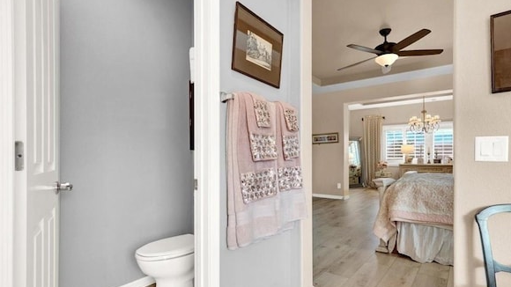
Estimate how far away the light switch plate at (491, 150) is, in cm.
132.7
